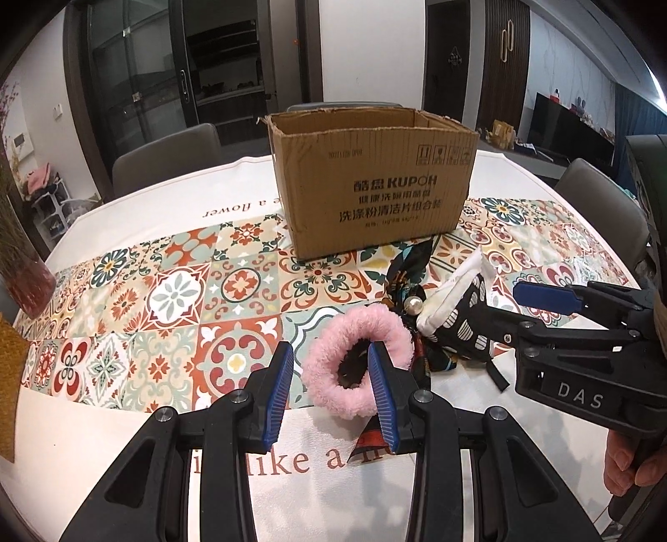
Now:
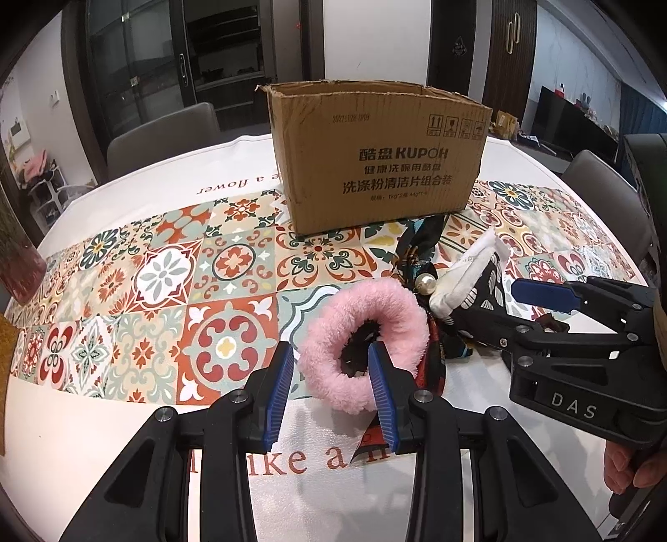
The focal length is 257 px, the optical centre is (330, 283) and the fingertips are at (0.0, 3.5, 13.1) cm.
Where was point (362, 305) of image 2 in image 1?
[355, 328]
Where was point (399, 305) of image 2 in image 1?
[387, 327]
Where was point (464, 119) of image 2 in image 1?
[451, 146]
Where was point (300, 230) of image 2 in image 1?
[301, 255]
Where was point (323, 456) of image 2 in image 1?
[324, 457]
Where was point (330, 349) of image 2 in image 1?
[328, 365]
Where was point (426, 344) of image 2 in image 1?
[410, 359]
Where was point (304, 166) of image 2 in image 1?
[304, 200]
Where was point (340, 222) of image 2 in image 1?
[337, 246]
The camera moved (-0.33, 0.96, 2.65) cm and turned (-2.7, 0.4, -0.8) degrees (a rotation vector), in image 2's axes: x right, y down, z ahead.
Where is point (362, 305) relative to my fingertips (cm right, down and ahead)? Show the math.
Match in image 1: (355, 328)
Lens distortion: small
Without the rotation = (355, 328) rotated by (2.7, -0.4, 0.8) degrees = (352, 316)
Shift in y = 316 − 305 = 11 px
Pixels from centre = 316 − 283 = 33 px
Depth = (focal length × move down − pixels from centre × move ahead) ÷ shift = (257 × 0.96 − 33 × 2.65) ÷ 11 = (246.72 − 87.45) ÷ 11 = 159.27 ÷ 11 = 14.5 cm
Right of the camera = (x − centre x) × depth ÷ focal length = (362 − 330) × 14.5 ÷ 257 = 1.8 cm
Down from the camera = (y − centre y) × depth ÷ focal length = (305 − 283) × 14.5 ÷ 257 = 1.2 cm
From the fingertips = (right, down, depth) − fingertips = (1.8, 1.2, 14.5) − (0.0, 3.5, 13.1) = (1.8, -2.3, 1.4) cm
Would closing now pinch that exact spot? no
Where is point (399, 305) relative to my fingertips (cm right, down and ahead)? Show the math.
Match in image 1: (387, 327)
Lens distortion: small
Without the rotation = (387, 327) rotated by (2.7, -0.4, 0.8) degrees = (384, 315)
Shift in x = 384 − 399 = -15 px
Pixels from centre = 384 − 330 = 54 px
Depth = (focal length × move right − pixels from centre × move ahead) ÷ shift = (257 × (-0.33) − 54 × 2.65) ÷ (-15) = (-84.81 − 143.1) ÷ (-15) = -227.91 ÷ (-15) = 15.2 cm
Right of the camera = (x − centre x) × depth ÷ focal length = (399 − 330) × 15.2 ÷ 257 = 4.1 cm
Down from the camera = (y − centre y) × depth ÷ focal length = (305 − 283) × 15.2 ÷ 257 = 1.3 cm
From the fingertips = (right, down, depth) − fingertips = (4.1, 1.3, 15.2) − (0.0, 3.5, 13.1) = (4.1, -2.2, 2.1) cm
Would closing now pinch that exact spot? no
